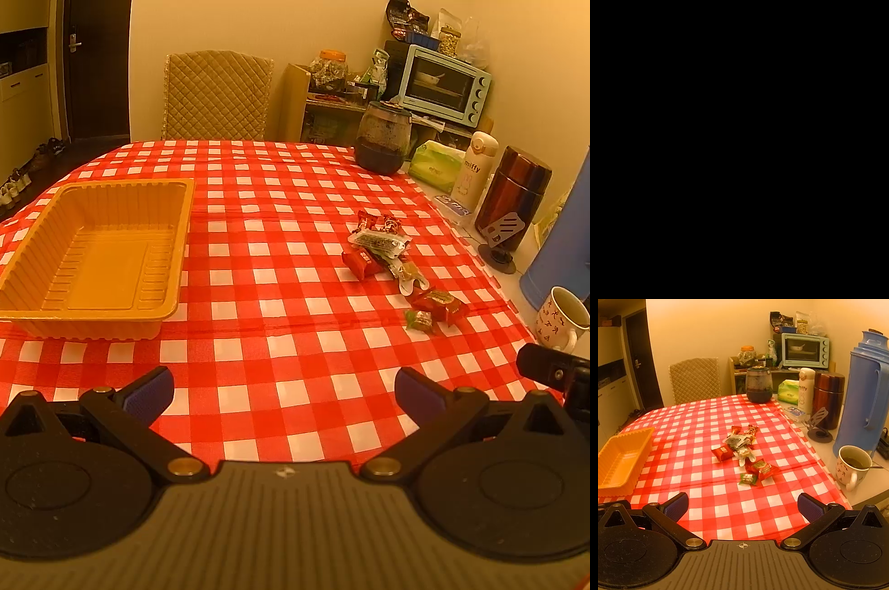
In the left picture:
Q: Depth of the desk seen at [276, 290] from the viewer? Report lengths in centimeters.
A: About 40.9 cm.
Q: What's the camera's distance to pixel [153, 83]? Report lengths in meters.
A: Looks like 1.229 m.
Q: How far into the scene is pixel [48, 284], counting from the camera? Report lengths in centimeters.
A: Pixel [48, 284] sits about 34.1 cm away.
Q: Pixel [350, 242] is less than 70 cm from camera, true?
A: yes
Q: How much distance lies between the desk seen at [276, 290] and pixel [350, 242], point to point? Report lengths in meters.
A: Around 0.153 m, point to point.
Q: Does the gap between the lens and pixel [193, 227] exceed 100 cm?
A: no
